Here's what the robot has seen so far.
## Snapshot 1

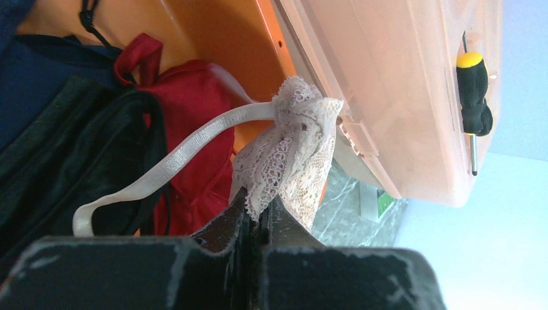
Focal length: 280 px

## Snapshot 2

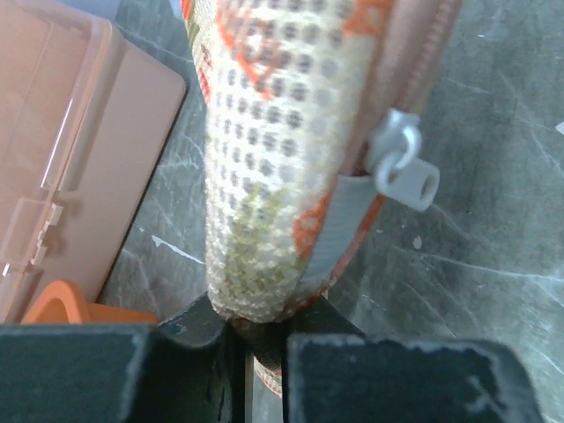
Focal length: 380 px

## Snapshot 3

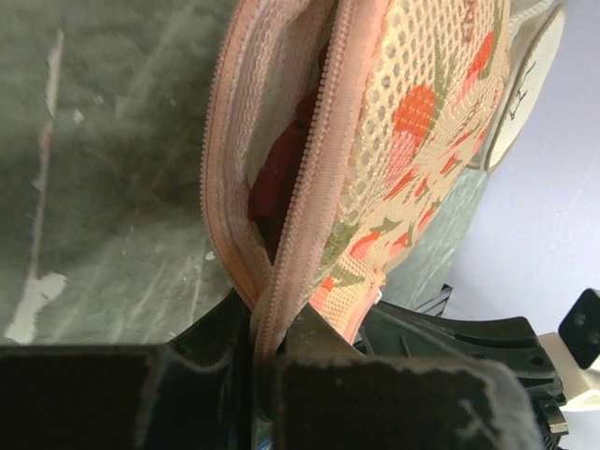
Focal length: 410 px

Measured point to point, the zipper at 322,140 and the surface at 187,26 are 10.2 cm apart.
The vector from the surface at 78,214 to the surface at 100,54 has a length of 5.6 cm.
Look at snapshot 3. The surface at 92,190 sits 14.6 cm from the camera.
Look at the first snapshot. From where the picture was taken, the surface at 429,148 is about 32.0 cm away.
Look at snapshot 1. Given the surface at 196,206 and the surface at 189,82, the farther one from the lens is the surface at 196,206.
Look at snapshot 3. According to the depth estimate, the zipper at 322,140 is 7.7 cm from the camera.
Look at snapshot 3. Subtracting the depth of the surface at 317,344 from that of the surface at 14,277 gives 5.7 cm.
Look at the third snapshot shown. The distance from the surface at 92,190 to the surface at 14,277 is 4.0 cm.
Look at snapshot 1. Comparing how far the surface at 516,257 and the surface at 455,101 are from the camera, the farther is the surface at 516,257.
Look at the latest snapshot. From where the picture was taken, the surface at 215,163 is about 9.2 cm away.
